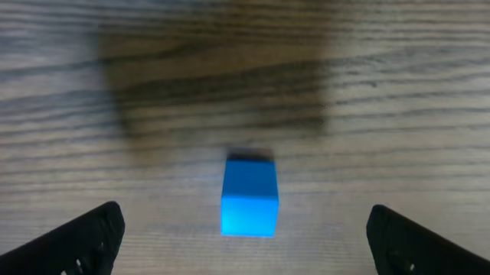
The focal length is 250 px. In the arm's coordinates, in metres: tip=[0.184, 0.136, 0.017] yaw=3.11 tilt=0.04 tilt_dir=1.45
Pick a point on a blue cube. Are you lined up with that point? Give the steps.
Blue cube: pixel (250, 196)
Going straight down, the gripper lands at: (245, 192)
Error right in the image ≈ 0.002 m
Error up in the image ≈ -0.001 m
Image right, in the arm's axes = (cos(yaw), sin(yaw)) = (cos(3.11), sin(3.11)) = (-1.000, 0.032)
Image up, in the arm's axes = (-sin(yaw), cos(yaw)) = (-0.032, -1.000)
Move = error right × image right + error up × image up = 0.002 × (-1.000, 0.032) + (-0.001) × (-0.032, -1.000) = (-0.002, 0.001) m
Goal = tip + move = (0.184, 0.136) + (-0.002, 0.001) = (0.182, 0.137) m
Length of the move = √((-0.002)² + 0.001²) = 0.002 m
Lined up (within 0.02 m)? 0.002 < 0.02, so yes
